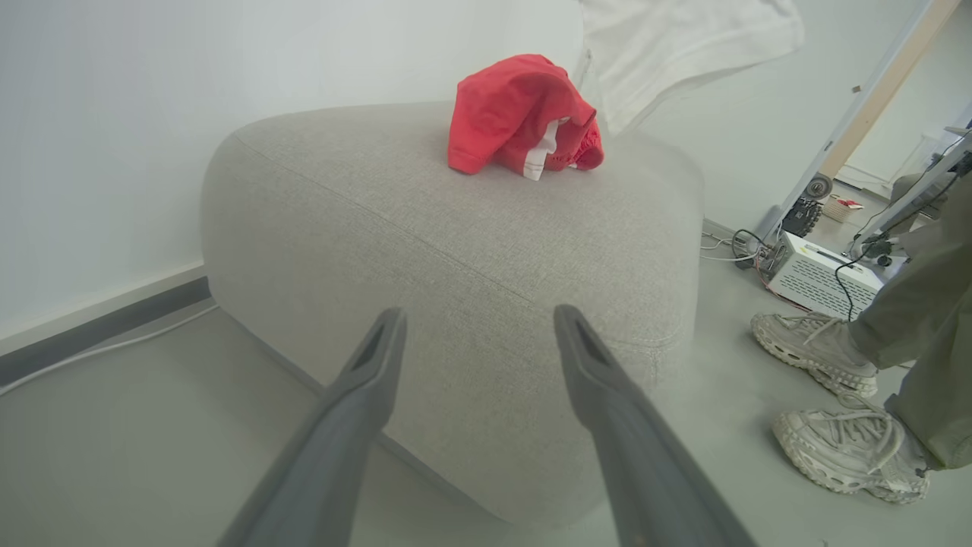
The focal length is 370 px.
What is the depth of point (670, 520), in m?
0.053
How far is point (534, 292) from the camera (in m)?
0.289
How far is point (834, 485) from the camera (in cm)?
60.4
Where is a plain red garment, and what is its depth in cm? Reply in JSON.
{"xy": [525, 114], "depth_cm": 35.7}
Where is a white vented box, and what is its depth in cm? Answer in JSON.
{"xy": [819, 277], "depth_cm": 111.0}
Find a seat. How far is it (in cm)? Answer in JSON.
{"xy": [628, 218], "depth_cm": 39.6}
